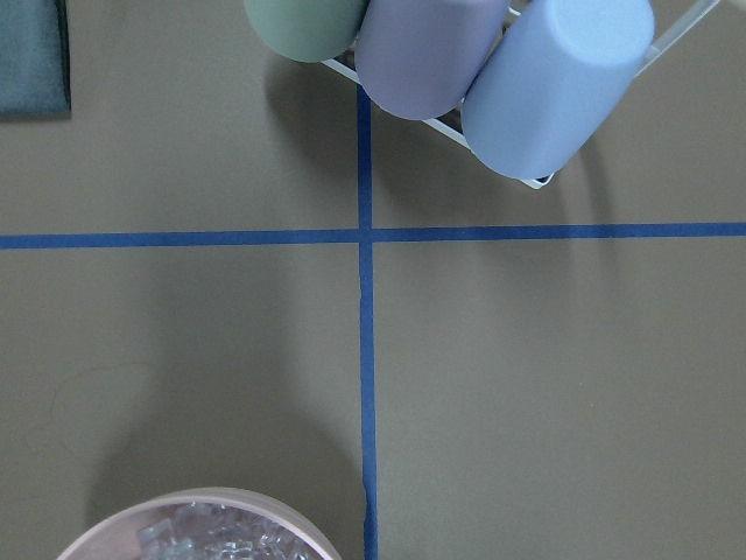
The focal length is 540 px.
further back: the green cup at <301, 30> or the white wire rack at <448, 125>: white wire rack
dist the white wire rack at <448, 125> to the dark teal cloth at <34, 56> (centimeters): 30.3
